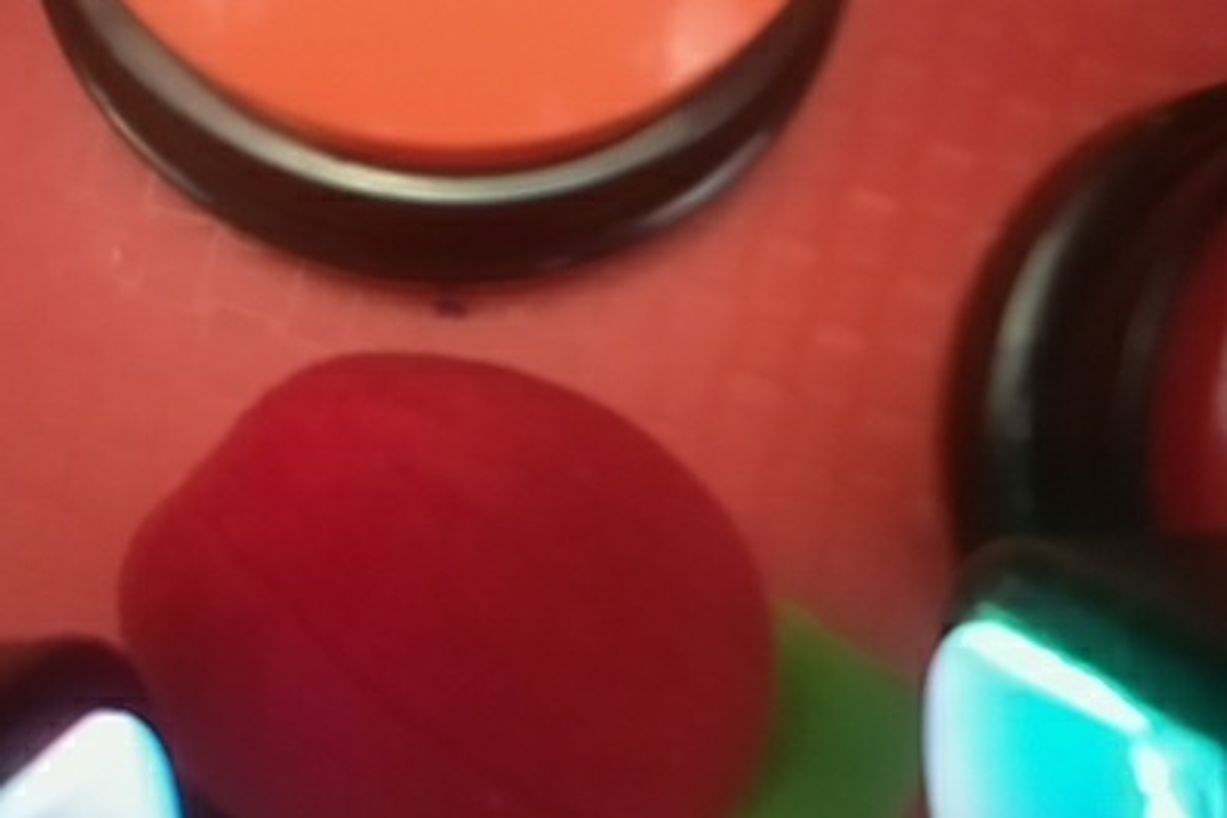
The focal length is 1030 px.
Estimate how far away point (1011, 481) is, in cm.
10.7
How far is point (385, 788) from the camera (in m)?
0.07
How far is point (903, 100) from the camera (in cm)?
12.1
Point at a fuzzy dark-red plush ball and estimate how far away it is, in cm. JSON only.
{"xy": [441, 633], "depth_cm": 7.2}
